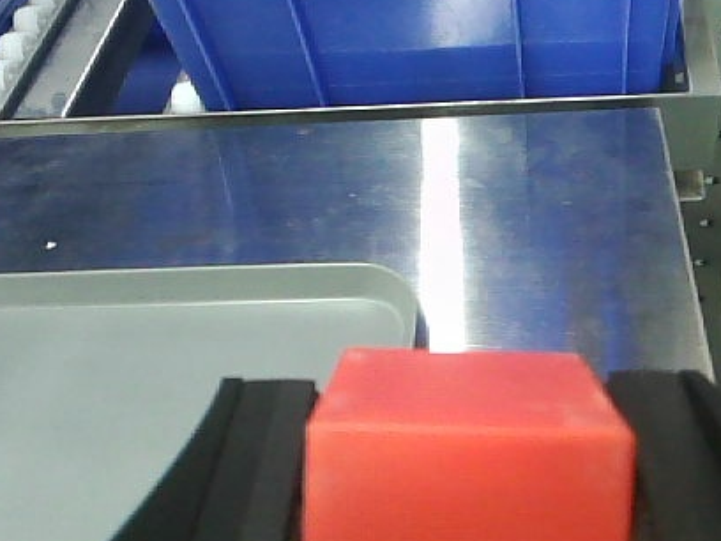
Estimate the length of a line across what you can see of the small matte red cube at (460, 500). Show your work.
Real size ~ 3.3 cm
Edge pixels: (304, 500), (633, 500)
Apparent size = 633 - 304 = 329 px
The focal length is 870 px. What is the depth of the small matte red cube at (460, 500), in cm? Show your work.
Distance = focal length * real size / apparent size = 870 * 3.3 / 329 = 8.7 cm
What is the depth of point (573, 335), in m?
0.40
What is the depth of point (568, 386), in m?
0.10
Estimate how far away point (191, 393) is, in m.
0.41
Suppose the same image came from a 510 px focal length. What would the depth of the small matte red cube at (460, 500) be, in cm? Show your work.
Distance = focal length * real size / apparent size = 510 * 3.3 / 329 = 5.1 cm
